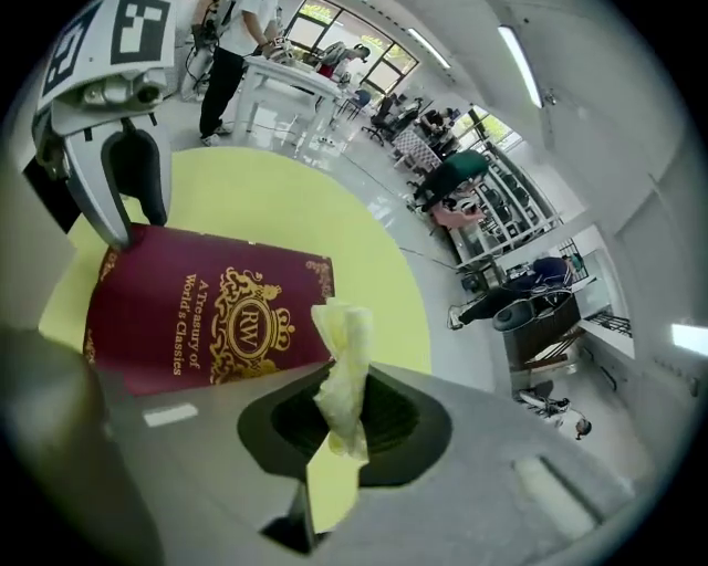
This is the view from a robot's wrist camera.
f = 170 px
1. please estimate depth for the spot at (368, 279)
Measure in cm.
27.4 cm.
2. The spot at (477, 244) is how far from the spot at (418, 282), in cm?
230.7 cm.
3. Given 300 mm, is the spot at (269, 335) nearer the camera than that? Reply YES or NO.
YES.
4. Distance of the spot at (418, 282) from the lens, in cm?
173.6 cm.
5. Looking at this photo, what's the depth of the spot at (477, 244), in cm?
289.1 cm.
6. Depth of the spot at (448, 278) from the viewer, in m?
2.260 m.
